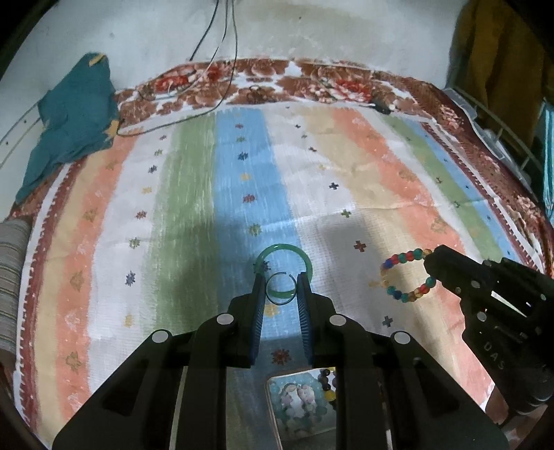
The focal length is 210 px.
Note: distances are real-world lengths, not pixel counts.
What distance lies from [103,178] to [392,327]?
23.76 inches

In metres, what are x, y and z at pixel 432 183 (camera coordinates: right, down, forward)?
(0.356, -0.105, 0.400)

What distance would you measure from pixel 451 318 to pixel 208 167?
491mm

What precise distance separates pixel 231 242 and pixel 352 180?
24.2cm

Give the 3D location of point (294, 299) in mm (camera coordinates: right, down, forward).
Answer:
(16, 87, 248)

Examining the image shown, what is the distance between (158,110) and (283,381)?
2.385 feet

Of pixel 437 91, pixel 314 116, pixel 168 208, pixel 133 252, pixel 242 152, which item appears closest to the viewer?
pixel 133 252

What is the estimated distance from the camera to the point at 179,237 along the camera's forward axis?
0.929ft

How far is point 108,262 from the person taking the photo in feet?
0.793

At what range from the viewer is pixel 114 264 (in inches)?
9.54

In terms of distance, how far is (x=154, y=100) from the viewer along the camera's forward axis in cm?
52.6

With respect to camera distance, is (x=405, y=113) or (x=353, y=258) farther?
(x=405, y=113)

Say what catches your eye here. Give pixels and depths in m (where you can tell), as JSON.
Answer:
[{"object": "crumpled teal cloth", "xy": [72, 117]}, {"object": "tray", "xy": [277, 415]}, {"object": "smooth green bangle", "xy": [284, 252]}, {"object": "striped bedspread", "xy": [346, 166], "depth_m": 0.394}]

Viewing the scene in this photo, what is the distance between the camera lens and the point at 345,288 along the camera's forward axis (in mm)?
257

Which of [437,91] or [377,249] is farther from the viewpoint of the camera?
[437,91]

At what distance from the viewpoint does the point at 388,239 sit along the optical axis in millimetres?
299

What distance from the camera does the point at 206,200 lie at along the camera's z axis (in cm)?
32.5

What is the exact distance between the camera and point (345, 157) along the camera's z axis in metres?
0.411
